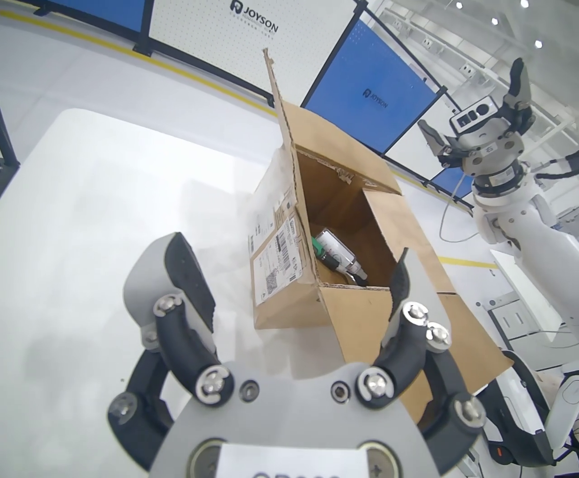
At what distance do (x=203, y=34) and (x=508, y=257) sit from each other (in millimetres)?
3012

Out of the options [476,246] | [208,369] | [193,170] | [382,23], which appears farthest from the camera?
[476,246]

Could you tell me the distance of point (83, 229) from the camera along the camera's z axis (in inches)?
10.39

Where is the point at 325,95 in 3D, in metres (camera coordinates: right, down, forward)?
(0.354, -1.596, 2.355)

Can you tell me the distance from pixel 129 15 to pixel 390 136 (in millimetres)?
3075

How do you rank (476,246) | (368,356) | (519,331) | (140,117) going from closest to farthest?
(368,356), (140,117), (519,331), (476,246)

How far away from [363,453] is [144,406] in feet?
0.219

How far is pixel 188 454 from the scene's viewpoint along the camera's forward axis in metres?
0.046

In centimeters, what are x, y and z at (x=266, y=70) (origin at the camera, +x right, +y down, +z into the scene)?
(-26.9, -164.5, 204.6)

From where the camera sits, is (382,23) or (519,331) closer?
(382,23)

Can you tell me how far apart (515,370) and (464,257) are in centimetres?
206.1

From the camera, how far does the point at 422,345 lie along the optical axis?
7.2 cm

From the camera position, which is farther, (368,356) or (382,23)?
(382,23)

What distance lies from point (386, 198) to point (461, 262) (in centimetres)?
326.0

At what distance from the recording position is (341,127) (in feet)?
9.026

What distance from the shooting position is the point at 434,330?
0.080m

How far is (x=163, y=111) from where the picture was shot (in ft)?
4.750

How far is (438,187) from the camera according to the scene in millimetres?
4287

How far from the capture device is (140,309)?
7.8cm

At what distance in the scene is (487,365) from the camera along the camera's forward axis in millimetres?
243

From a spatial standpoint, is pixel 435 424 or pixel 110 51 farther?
pixel 110 51

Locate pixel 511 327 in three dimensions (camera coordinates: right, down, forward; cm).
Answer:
(247.7, 99.7, 225.8)

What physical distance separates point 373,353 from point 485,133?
31.3cm
